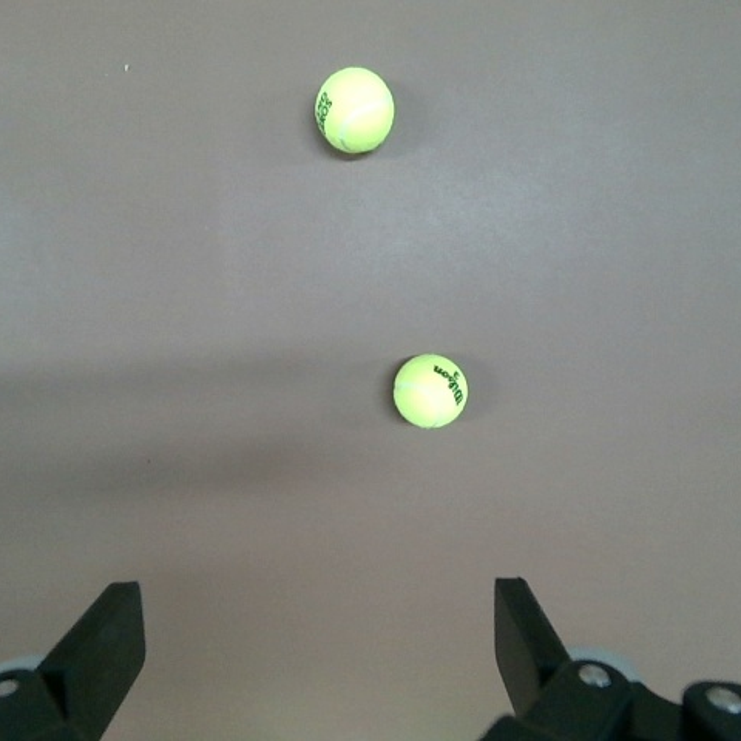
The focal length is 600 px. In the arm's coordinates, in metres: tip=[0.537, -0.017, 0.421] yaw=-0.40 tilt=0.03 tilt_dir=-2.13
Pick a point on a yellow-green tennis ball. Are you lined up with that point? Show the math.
Yellow-green tennis ball: at (352, 107)
Going straight down, the gripper lands at: (345, 370)
Offset right in the image ≈ 0.010 m
Offset up in the image ≈ 0.227 m
Image right, in the arm's axes = (cos(yaw), sin(yaw)) = (cos(-0.40), sin(-0.40)) = (0.921, -0.389)
Image up, in the arm's axes = (-sin(yaw), cos(yaw)) = (0.389, 0.921)
Move = offset right * image right + offset up * image up = 0.010 * (0.921, -0.389) + 0.227 * (0.389, 0.921) = (0.098, 0.205) m
New position = tip + move = (0.537, -0.017) + (0.098, 0.205) = (0.635, 0.188) m
Distance to move = sqrt(0.098^2 + 0.205^2) = 0.227 m
Lined up (within 0.02 m)? 0.227 >= 0.02, so no
